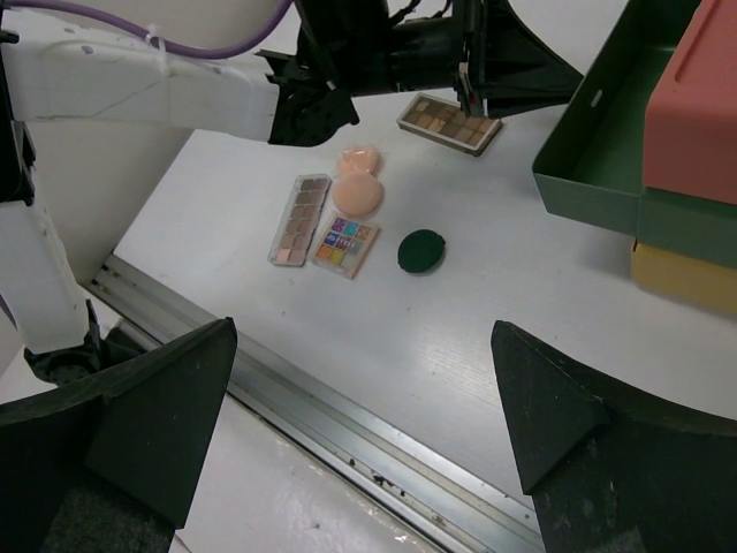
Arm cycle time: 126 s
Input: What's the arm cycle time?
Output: 126 s per cycle
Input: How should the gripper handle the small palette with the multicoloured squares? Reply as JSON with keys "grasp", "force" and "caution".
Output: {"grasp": "pinch by opposite edges", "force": "light", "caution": "keep fingertips off the coloured squares and don't bump the items beside it"}
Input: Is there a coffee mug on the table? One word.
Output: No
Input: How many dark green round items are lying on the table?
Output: There is one dark green round item on the table.
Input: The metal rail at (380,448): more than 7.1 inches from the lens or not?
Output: Yes.
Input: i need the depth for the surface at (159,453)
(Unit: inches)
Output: 4.0 inches.
